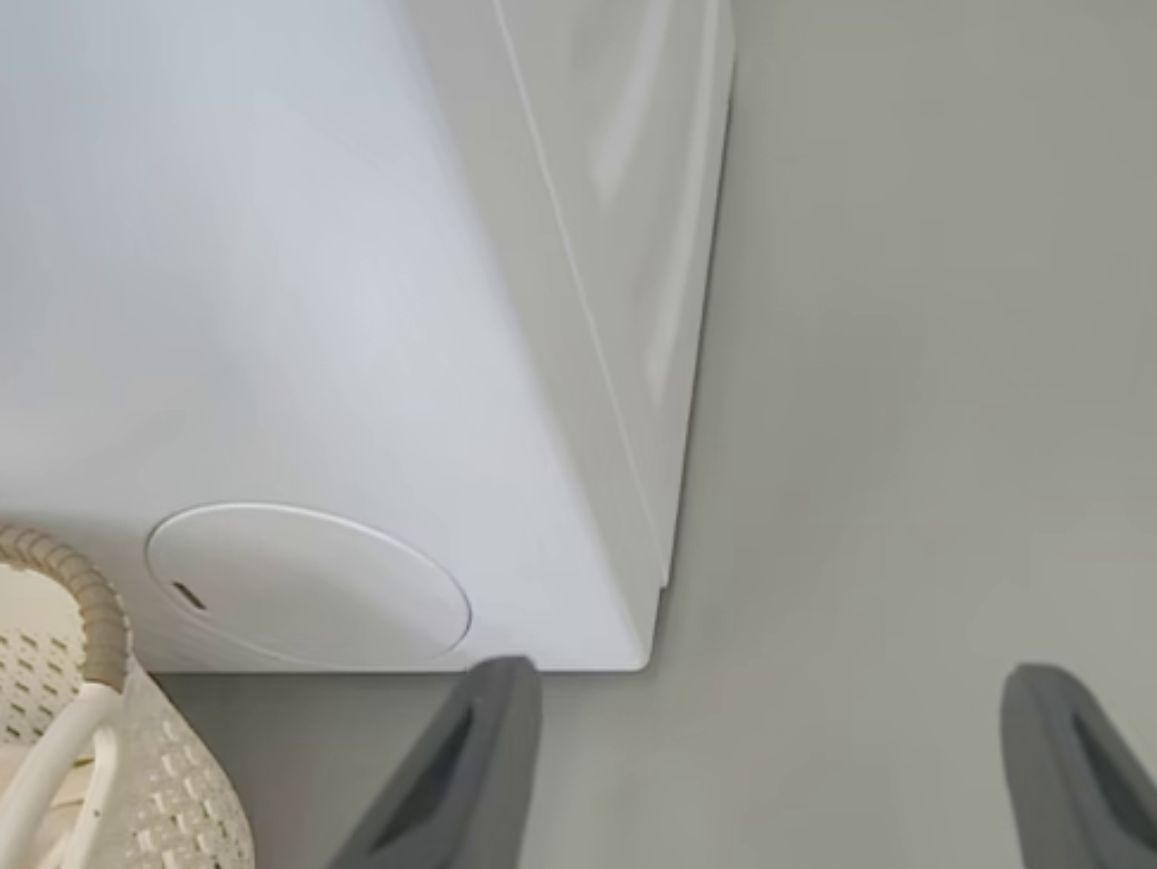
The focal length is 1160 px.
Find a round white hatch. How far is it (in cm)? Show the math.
Position in the image: (303, 582)
Endpoints: (155, 586), (460, 586)
Size in the image = 460 - 155 = 305 px
Physical size ≈ 10.5 cm
Depth = focal length * physical size / size in the image = 1160 * 10.5 / 305 = 39.9 cm
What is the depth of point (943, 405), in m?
0.494
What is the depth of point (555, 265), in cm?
30.2
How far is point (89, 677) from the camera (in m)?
0.304
